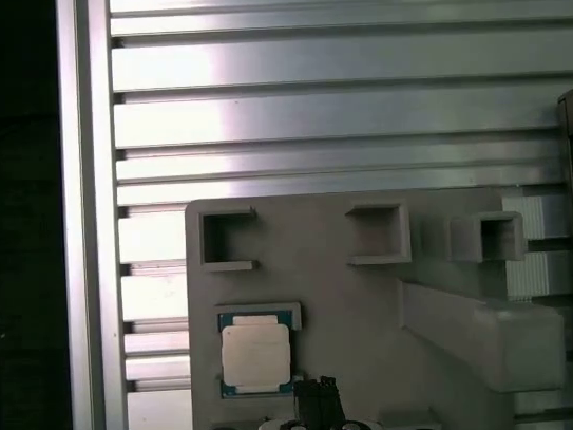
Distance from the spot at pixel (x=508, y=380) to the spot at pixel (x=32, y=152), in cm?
roughly 127.5 cm

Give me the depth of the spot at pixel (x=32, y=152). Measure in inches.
Approximately 44.8 in.

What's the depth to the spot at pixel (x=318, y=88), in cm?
Looks like 30.0 cm.

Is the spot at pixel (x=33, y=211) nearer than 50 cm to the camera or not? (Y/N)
N.

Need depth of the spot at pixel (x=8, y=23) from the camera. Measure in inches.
About 45.6 in.

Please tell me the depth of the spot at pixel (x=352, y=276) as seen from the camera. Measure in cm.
The depth is 28.2 cm.

